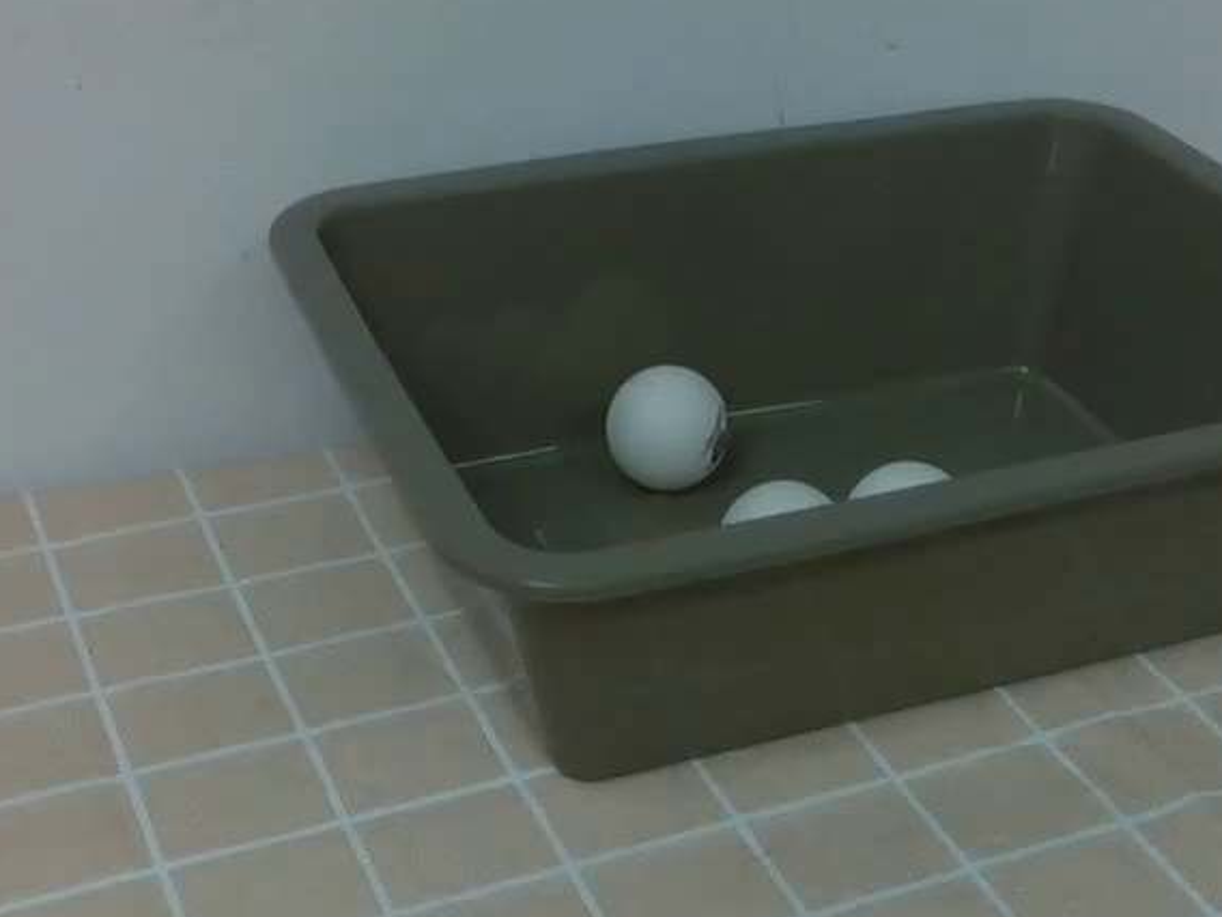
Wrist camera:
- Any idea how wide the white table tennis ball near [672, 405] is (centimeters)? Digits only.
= 3.8
